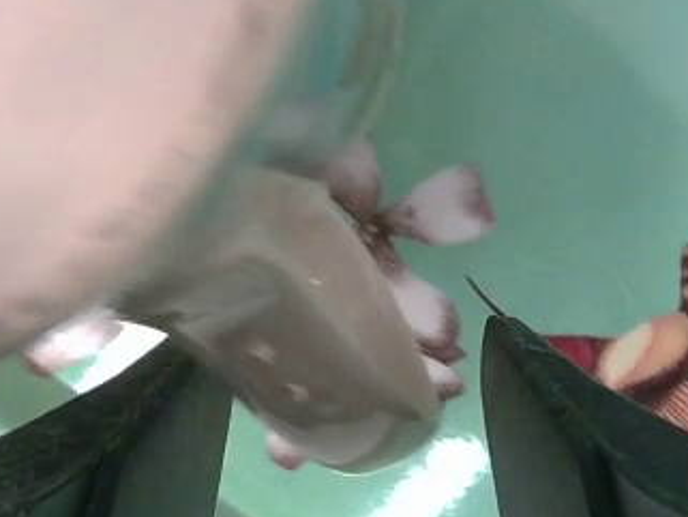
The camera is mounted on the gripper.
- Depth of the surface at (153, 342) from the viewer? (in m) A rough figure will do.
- 0.20 metres, roughly.
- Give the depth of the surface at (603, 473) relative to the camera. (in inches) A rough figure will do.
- Depth: 3 inches.
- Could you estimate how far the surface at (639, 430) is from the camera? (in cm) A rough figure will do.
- It's roughly 9 centimetres from the lens.
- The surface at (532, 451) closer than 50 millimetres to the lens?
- no
